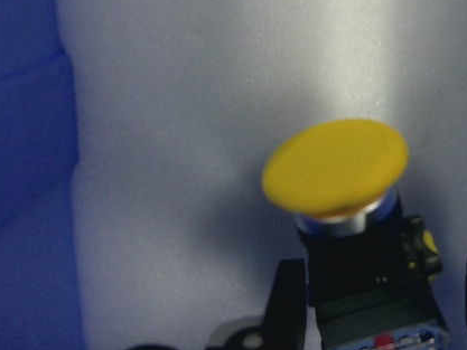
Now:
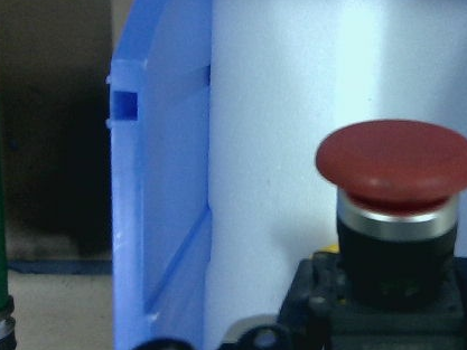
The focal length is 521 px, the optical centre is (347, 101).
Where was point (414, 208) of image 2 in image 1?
moved
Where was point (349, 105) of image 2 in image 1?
out of view
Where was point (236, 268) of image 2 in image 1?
[127, 170]
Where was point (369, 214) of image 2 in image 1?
moved
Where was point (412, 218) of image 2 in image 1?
moved
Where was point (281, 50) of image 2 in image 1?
out of view
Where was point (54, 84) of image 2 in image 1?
out of view
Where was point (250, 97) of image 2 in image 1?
out of view
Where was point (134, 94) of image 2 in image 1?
out of view
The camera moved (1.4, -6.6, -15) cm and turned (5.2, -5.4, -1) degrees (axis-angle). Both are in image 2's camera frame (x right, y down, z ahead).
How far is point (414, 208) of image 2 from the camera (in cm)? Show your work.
Match in image 1: it moved, so can't triangulate
Depth by eye ≈ 12.0 cm
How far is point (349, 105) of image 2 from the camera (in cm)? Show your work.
Match in image 1: out of view, so can't triangulate
Depth by eye ≈ 30.0 cm
